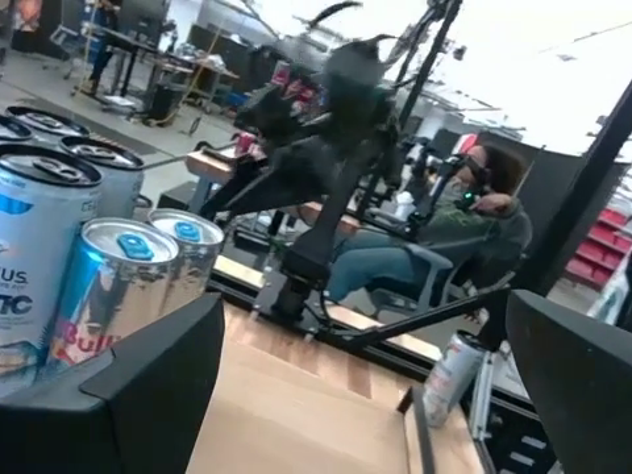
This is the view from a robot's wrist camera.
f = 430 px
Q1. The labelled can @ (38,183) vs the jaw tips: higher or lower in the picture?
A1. higher

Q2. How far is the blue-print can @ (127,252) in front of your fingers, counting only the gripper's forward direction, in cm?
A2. 11.8 centimeters

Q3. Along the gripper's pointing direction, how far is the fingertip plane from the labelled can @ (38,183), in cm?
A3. 11.5 centimeters

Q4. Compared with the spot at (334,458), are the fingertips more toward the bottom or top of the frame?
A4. top

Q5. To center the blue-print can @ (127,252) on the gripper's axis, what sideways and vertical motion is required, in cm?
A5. 11.7 centimeters to the left, 2.9 centimeters down

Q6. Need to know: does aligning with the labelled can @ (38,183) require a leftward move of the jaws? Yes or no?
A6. yes

